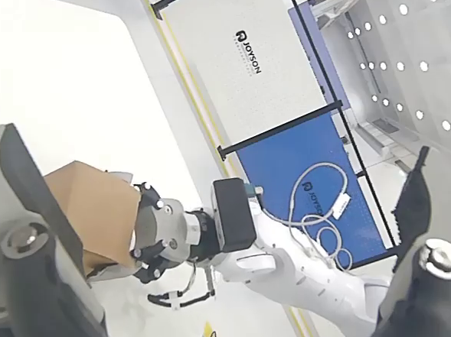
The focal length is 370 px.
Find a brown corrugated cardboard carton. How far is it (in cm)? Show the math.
Position in the image: (99, 204)
Edge pixels: (81, 162), (126, 267)
Span in pixels = √((126 - 81)² + (267 - 162)²) = 114 px
True span ≈ 10.4 cm
Distance from the camera = focal length × true span / span in pixels = 370 × 10.4 / 114 = 33.8 cm
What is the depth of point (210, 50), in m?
3.227
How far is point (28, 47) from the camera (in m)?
0.448
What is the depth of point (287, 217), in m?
3.393
